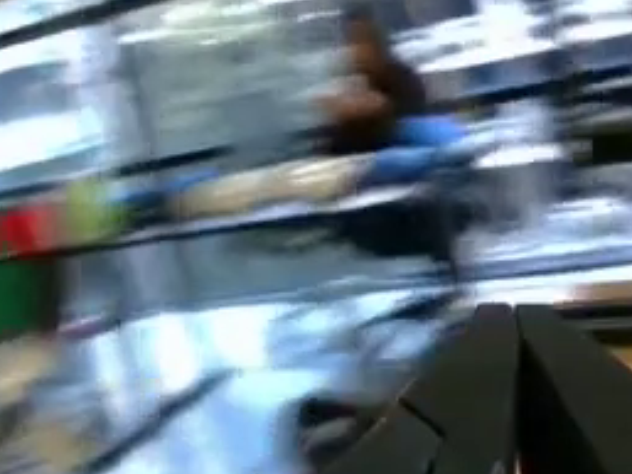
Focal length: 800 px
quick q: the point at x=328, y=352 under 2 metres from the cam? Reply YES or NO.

NO

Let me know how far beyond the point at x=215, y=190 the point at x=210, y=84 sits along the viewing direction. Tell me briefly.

Looks like 1.34 metres.

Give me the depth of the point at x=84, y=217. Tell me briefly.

About 2.69 metres.

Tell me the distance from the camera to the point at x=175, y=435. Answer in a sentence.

I'd say 3.04 metres.

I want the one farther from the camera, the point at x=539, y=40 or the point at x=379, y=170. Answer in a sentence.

The point at x=539, y=40, it's more distant.

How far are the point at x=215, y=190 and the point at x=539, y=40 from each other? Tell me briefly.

Straight line: 1.54 metres.

